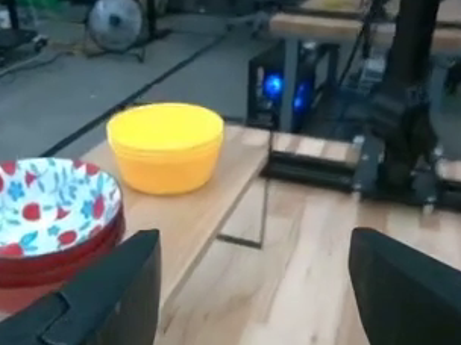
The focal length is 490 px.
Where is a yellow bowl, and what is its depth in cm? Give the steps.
Position in the image: (163, 126)
Edges: (106, 127), (223, 127)
Apparent span = 223 - 106 = 117 px
Physical span ~ 11.8 cm
Depth = focal length * physical span / apparent span = 490 * 11.8 / 117 = 49.4 cm
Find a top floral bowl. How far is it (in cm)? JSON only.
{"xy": [32, 208], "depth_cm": 38.1}
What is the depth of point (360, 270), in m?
0.100
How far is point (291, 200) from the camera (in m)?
0.769
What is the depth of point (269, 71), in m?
2.719
